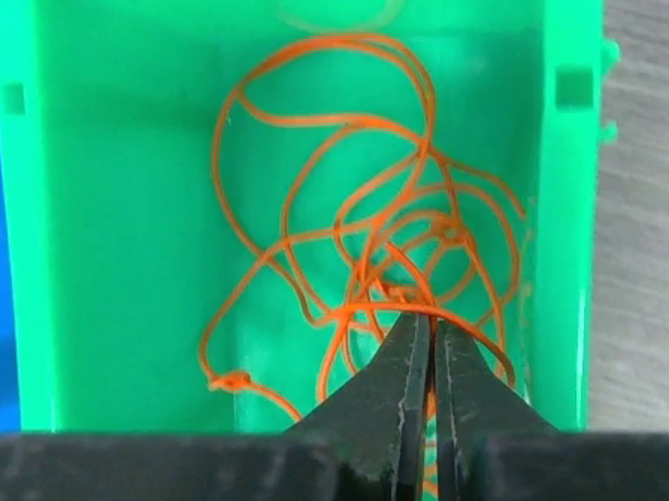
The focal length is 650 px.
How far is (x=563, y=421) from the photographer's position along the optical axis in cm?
11.5

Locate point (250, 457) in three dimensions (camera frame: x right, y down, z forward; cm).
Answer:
(-0.4, 1.1, 3.5)

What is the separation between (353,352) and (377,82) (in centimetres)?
8.3

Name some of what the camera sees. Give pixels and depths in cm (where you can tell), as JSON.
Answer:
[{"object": "orange cables", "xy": [387, 246]}, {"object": "green bin", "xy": [105, 193], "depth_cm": 16.0}]

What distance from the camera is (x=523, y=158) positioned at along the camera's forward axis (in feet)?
0.594

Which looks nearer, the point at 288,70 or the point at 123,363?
the point at 123,363

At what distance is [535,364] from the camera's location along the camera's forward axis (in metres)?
0.116

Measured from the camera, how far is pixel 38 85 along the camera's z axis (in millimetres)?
140

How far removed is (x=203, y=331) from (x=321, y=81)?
0.083 m

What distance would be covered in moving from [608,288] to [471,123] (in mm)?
64

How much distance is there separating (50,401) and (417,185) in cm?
10.8

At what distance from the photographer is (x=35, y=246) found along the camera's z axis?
0.471ft

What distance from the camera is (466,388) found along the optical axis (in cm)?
9.6

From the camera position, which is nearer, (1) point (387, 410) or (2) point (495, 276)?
(1) point (387, 410)

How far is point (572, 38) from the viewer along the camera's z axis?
10.7cm

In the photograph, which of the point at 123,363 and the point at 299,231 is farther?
the point at 299,231

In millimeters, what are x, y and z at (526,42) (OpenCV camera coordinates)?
(54, -59, 176)

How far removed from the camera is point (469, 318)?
7.52 inches
